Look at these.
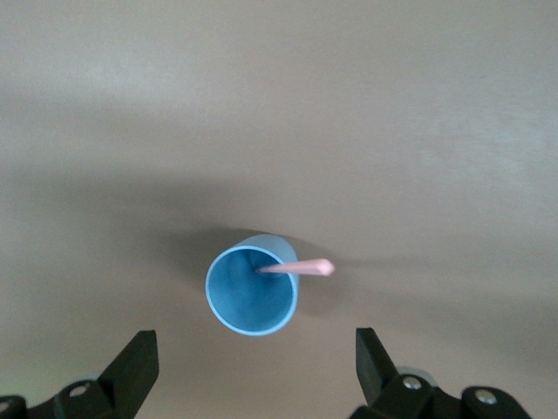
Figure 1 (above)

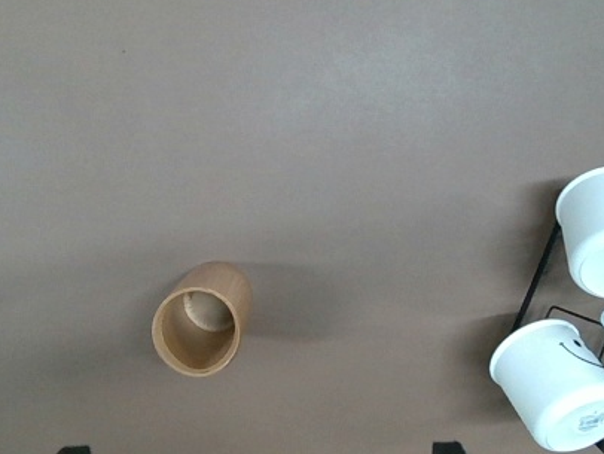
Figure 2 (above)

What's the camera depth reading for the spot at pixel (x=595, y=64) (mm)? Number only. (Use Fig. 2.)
599
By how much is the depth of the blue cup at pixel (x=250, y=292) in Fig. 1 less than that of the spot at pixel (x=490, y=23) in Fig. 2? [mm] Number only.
239
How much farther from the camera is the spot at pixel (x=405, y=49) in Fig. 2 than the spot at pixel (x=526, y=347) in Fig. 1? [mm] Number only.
240
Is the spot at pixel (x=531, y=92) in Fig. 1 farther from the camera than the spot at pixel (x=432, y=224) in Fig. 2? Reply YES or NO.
NO
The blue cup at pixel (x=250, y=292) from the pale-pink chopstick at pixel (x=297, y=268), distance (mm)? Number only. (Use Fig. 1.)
91
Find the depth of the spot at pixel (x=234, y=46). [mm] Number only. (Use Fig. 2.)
594
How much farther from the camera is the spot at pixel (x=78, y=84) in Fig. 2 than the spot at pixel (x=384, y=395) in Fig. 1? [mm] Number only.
499
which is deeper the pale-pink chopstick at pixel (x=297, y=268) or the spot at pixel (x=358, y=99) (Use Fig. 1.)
spot at pixel (x=358, y=99)
